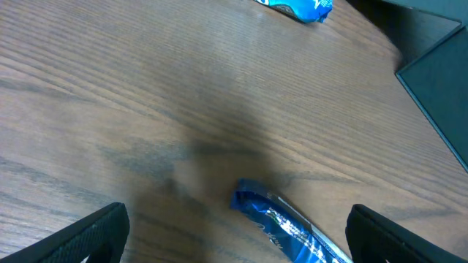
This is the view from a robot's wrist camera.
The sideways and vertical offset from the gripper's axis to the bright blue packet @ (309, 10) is 0.085m right and 0.078m up.
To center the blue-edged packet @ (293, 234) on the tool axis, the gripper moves 0.043m right and 0.071m down.
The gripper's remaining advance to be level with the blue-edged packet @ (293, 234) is 0.051m.
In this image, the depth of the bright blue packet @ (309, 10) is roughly 0.272m.
